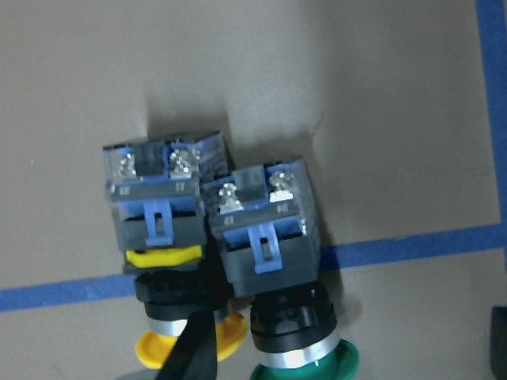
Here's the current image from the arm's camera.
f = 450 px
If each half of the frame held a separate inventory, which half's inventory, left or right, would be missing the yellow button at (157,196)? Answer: Right.
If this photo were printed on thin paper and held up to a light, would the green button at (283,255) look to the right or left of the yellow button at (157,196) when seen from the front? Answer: Right.
